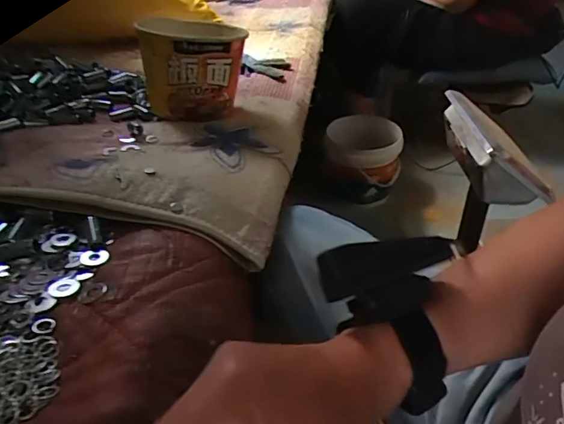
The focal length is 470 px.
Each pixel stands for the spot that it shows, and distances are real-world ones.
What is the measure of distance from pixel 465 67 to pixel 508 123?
1.835 feet

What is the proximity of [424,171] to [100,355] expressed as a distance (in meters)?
1.20

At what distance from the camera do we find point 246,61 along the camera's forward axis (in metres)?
0.78

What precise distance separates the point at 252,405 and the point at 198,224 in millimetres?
240

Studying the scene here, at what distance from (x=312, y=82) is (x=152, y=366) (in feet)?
1.97

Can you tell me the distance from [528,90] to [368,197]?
56.7 centimetres

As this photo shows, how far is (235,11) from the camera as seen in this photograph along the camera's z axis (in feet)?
3.84

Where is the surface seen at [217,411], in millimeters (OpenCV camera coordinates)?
(-28, 87, 204)

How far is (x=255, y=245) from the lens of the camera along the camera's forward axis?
1.443ft

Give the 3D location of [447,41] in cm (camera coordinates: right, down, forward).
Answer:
(44.5, -45.8, 126.0)

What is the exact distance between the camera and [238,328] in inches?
14.65

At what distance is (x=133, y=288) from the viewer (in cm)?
36.4

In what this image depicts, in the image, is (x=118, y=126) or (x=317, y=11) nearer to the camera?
(x=118, y=126)

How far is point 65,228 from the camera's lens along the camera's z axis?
0.43 meters

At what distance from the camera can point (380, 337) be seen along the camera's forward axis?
0.815 feet

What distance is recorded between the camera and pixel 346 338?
0.26 metres

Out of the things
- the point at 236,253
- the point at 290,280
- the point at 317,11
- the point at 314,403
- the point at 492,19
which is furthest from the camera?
the point at 492,19

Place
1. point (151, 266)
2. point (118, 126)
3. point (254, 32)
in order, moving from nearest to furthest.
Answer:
point (151, 266), point (118, 126), point (254, 32)

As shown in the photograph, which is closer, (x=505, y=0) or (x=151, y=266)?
(x=151, y=266)

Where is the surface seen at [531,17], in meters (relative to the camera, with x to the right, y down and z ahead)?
(0.667, -0.519, 1.252)

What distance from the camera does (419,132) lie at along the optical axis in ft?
4.94

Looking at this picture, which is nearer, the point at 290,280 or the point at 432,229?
the point at 290,280

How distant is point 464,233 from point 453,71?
1.949ft
